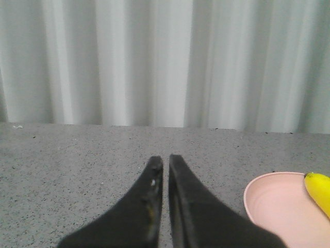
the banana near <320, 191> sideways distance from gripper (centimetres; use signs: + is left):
-22.8
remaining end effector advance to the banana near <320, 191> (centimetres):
20.9
